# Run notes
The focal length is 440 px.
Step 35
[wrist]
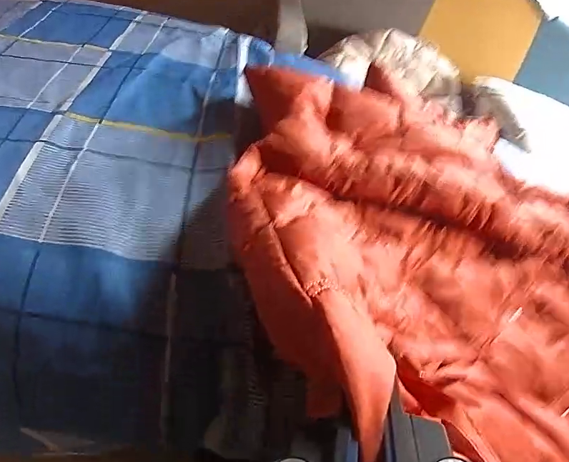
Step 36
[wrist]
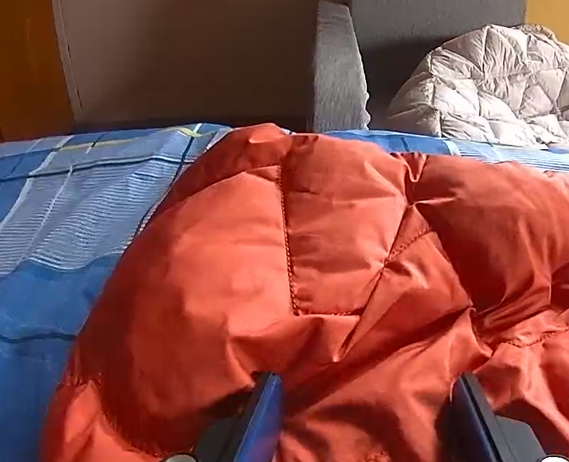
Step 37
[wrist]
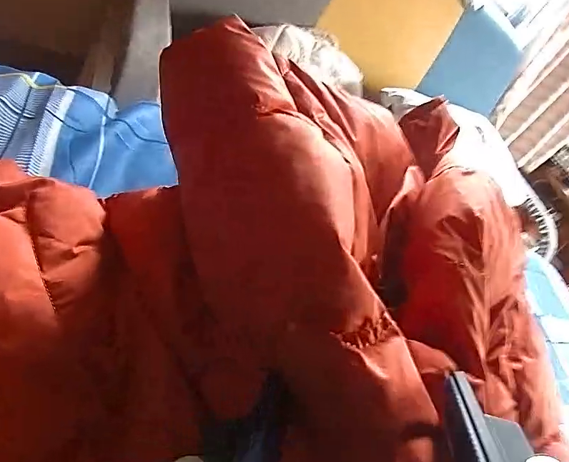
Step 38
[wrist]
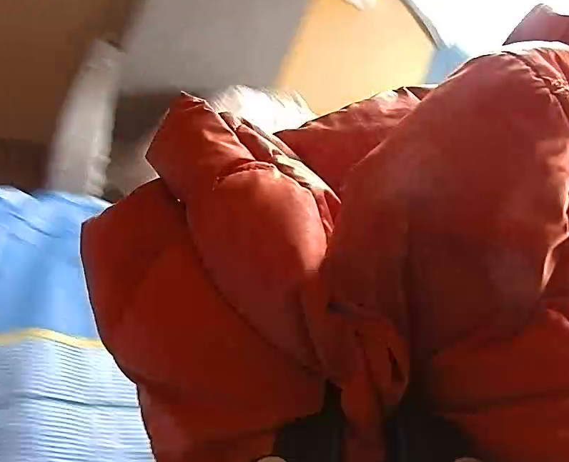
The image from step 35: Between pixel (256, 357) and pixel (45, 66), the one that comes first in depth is pixel (256, 357).
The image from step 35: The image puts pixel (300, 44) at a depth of 80.2 cm.
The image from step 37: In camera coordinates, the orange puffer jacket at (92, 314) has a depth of 15.9 cm.
